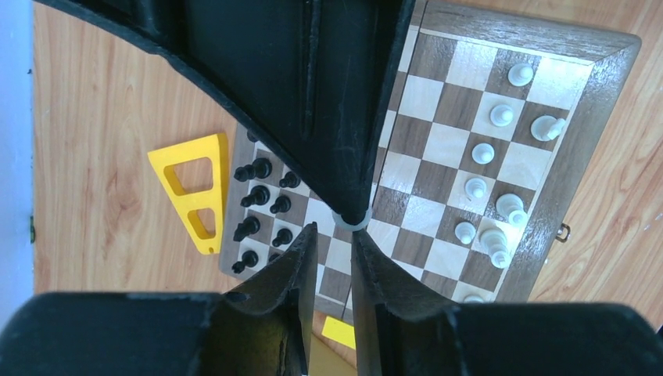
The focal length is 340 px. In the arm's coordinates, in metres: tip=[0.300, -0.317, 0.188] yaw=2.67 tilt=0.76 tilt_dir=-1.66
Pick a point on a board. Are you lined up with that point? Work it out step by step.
Board: pixel (452, 84)
Going straight down, the gripper lands at: (396, 176)
Offset right in the picture: about 0.042 m
Offset up in the picture: about 0.078 m
Picture right, in the arm's axes = (cos(yaw), sin(yaw)) = (cos(2.67), sin(2.67)) = (-0.891, 0.454)
Picture up, in the arm's axes = (-sin(yaw), cos(yaw)) = (-0.454, -0.891)
Move = offset right * picture right + offset up * picture up = 0.042 * (-0.891, 0.454) + 0.078 * (-0.454, -0.891) = (-0.073, -0.050) m
Target = tip + move = (0.300, -0.317) + (-0.073, -0.050) = (0.227, -0.367) m
Length of the move = sqrt((-0.073)^2 + (-0.050)^2) = 0.088 m
Lined up (within 0.02 m)? 0.088 >= 0.02, so no
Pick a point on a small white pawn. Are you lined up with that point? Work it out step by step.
Small white pawn: pixel (521, 72)
Going straight down, the gripper lands at: (396, 176)
Offset right in the picture: about 0.088 m
Offset up in the picture: about 0.084 m
Picture right, in the arm's axes = (cos(yaw), sin(yaw)) = (cos(2.67), sin(2.67)) = (-0.891, 0.454)
Picture up, in the arm's axes = (-sin(yaw), cos(yaw)) = (-0.454, -0.891)
Move = offset right * picture right + offset up * picture up = 0.088 * (-0.891, 0.454) + 0.084 * (-0.454, -0.891) = (-0.117, -0.035) m
Target = tip + move = (0.300, -0.317) + (-0.117, -0.035) = (0.183, -0.352) m
Length of the move = sqrt((-0.117)^2 + (-0.035)^2) = 0.122 m
Lined up (within 0.02 m)? 0.122 >= 0.02, so no
